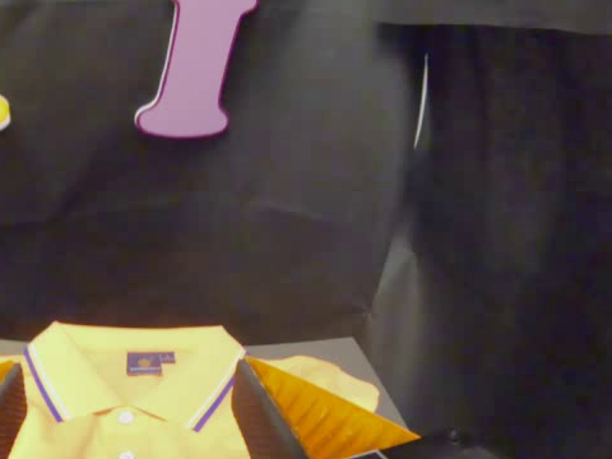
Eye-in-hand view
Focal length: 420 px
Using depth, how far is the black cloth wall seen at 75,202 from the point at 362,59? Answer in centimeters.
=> 51.5 cm
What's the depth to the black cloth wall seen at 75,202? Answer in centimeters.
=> 56.4 cm
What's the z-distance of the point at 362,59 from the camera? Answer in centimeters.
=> 59.6 cm
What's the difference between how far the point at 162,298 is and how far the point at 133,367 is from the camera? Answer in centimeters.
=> 40.9 cm
